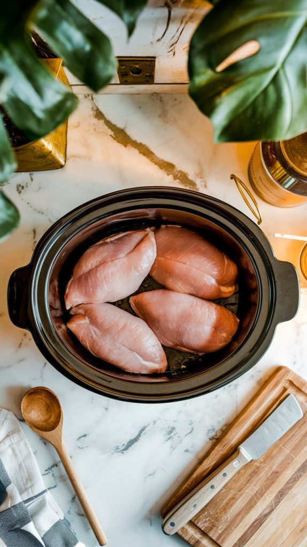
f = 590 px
Prompt: What's the depth to the chef knife at x=235, y=463? I need it in millimetres. Number only.
Response: 841

Prompt: From this vantage point, how far off is the black ceramic insert at x=135, y=213? I need it in millimetres. Number only.
Response: 815

Prompt: Let me check the distance from the gold metal ring at x=245, y=198 to the chef knife at x=235, y=463. I need it in millimetres. Number only.
Response: 375

